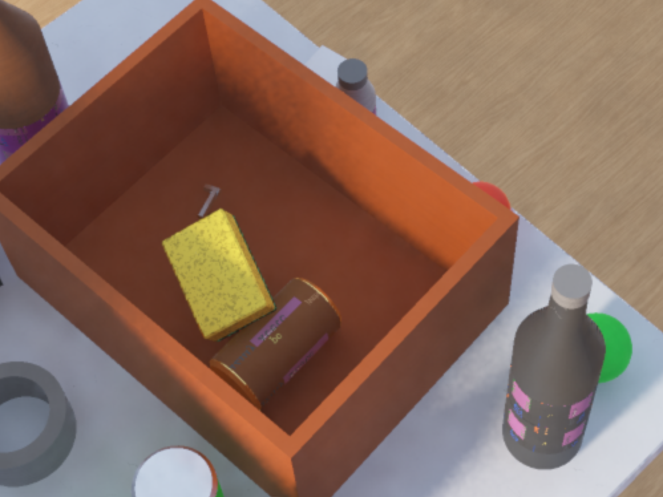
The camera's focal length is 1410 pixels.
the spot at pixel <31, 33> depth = 1.29 meters
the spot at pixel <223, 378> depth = 1.33 meters
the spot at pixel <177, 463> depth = 1.22 meters
